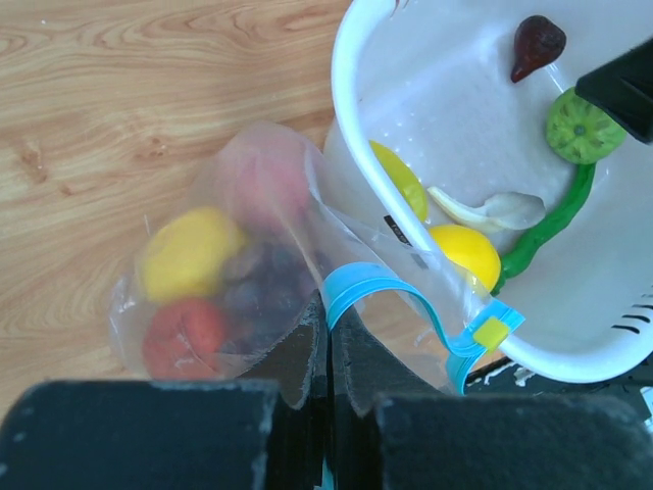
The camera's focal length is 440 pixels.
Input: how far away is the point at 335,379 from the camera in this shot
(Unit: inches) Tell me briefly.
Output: The point at 335,379 lies at roughly 3.2 inches from the camera.
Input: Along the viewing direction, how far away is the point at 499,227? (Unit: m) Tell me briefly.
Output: The point at 499,227 appears at a camera distance of 0.413 meters.
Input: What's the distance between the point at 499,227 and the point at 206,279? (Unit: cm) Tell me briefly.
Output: The point at 499,227 and the point at 206,279 sit about 27.5 centimeters from each other.
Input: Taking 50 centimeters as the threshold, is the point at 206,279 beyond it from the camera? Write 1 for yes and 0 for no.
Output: 0
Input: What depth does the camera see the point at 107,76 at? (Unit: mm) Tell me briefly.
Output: The point at 107,76 lies at roughly 360 millimeters from the camera.
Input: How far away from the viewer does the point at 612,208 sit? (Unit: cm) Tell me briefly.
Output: The point at 612,208 sits 43.7 centimeters from the camera.
